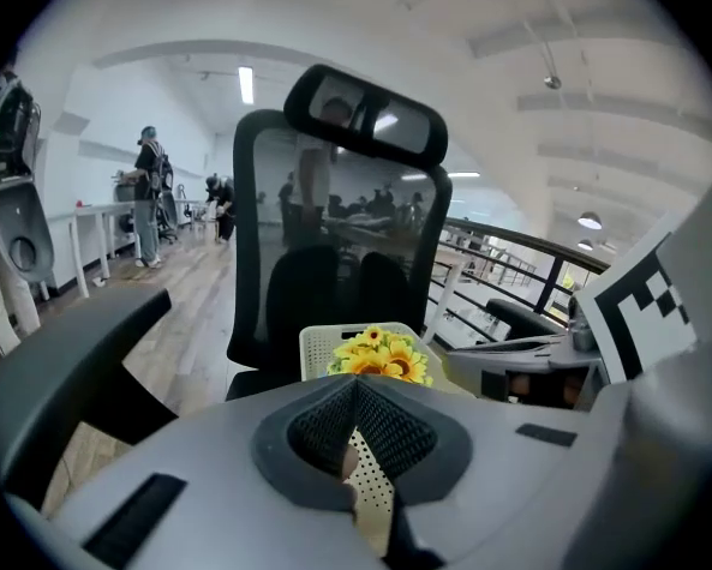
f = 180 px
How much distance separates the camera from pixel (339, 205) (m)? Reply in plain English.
From the lens, pixel (339, 205) is about 0.351 m away.

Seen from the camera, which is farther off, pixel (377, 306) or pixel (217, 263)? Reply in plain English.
Depth comparison of pixel (377, 306) and pixel (217, 263): the farther is pixel (217, 263).

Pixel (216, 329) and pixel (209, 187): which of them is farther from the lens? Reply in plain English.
Between pixel (216, 329) and pixel (209, 187), the greater distance from the camera belongs to pixel (209, 187).

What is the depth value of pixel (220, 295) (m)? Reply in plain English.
Pixel (220, 295) has a depth from the camera of 1.387 m.

